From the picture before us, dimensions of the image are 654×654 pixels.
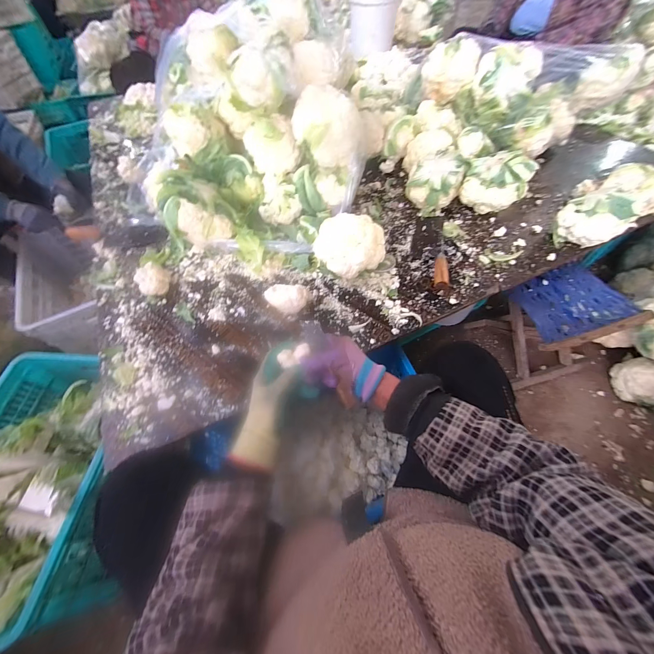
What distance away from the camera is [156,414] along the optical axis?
56.2 cm

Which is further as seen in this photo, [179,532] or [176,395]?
[176,395]

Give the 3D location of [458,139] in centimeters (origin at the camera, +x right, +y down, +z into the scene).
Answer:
(42.4, -60.4, 91.4)

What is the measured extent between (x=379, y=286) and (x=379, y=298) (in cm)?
3.7

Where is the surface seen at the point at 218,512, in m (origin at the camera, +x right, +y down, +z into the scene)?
(-0.135, 0.231, 0.353)

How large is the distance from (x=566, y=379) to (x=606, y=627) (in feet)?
3.384

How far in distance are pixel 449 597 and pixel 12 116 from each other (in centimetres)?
256.0

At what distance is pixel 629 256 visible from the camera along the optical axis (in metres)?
1.146

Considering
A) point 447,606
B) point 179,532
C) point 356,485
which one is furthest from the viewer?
point 356,485

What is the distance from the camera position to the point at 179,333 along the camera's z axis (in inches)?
25.93

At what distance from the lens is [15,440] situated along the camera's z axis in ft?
2.119

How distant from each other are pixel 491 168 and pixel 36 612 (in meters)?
1.408

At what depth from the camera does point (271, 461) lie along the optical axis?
0.410m

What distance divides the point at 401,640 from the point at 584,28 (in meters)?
2.461

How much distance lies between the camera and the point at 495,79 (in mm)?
861

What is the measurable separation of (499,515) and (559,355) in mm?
895

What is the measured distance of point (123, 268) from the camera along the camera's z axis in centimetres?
78.0

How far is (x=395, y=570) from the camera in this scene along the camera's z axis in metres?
0.235

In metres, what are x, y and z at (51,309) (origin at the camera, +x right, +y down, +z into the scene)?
(-0.942, -0.059, 0.970)

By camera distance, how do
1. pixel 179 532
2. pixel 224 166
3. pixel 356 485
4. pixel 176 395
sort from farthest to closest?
1. pixel 224 166
2. pixel 356 485
3. pixel 176 395
4. pixel 179 532

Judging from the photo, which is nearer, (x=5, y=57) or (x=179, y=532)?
(x=179, y=532)

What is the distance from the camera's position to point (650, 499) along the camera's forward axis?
0.757m
